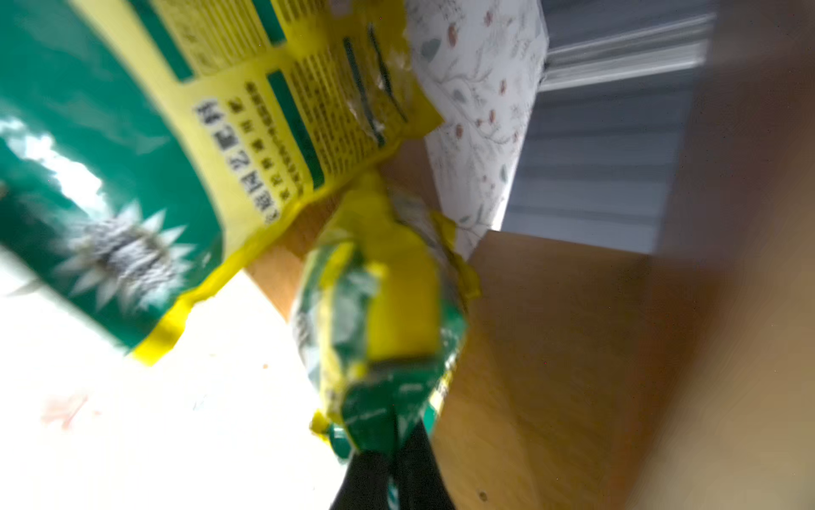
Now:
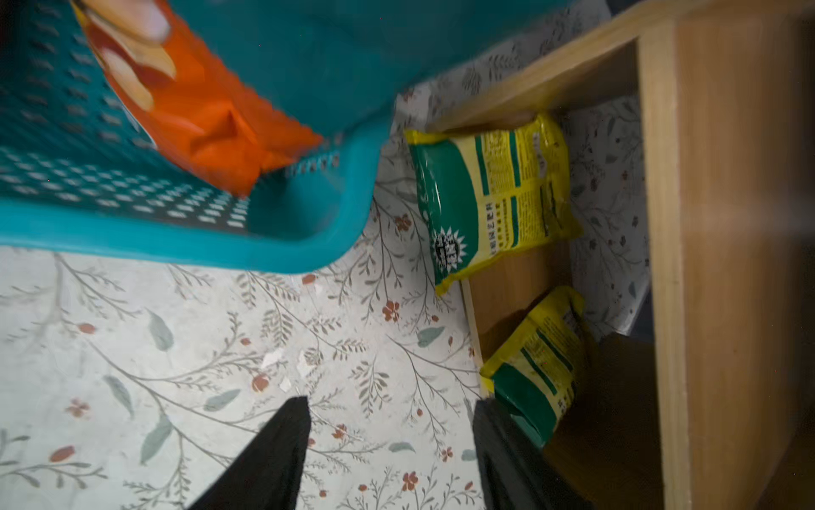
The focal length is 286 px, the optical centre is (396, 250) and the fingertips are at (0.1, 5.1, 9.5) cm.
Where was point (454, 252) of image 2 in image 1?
[154, 258]
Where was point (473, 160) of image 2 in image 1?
out of view
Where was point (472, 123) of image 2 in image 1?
out of view
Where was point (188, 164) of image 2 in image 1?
out of view
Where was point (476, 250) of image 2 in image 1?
[221, 229]
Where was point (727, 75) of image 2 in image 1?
out of view
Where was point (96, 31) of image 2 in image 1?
out of view
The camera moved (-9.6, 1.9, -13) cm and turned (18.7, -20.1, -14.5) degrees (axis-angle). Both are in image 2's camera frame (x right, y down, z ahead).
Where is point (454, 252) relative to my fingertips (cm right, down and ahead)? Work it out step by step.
In image 1: (154, 258)
Lens distortion: small
Corrected for the turn = (154, 258) rotated by (-18.7, 20.1, 14.5) degrees = (280, 303)
Shift in x = 280 - 454 = -174 px
Pixels from centre = 280 - 396 = -116 px
Depth = (focal length × move right - pixels from centre × move ahead) / shift = (286 × (-9.6) - (-116) × (-13)) / (-174) = (-2745.6 - 1508) / (-174) = -4253.6 / (-174) = 24.4 cm
Right of the camera = (x - centre x) × depth / focal length = (454 - 396) × 24.4 / 286 = 4.9 cm
Down from the camera = (y - centre y) × depth / focal length = (252 - 250) × 24.4 / 286 = 0.2 cm
From the fingertips = (right, down, depth) - fingertips = (4.9, 0.2, 24.4) - (0.1, 5.1, 9.5) = (4.8, -4.9, 14.9) cm
Between the fingers? no
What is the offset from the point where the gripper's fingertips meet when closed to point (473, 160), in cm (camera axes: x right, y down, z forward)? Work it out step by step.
In image 1: out of view, so can't triangulate
Depth ≈ 23.9 cm
Right of the camera ≈ 6.5 cm
Down from the camera ≈ -7.0 cm
From the fingertips = (right, down, depth) - fingertips = (6.5, -7.0, 23.9) - (0.1, 5.1, 9.5) = (6.4, -12.1, 14.4) cm
Between the fingers? no
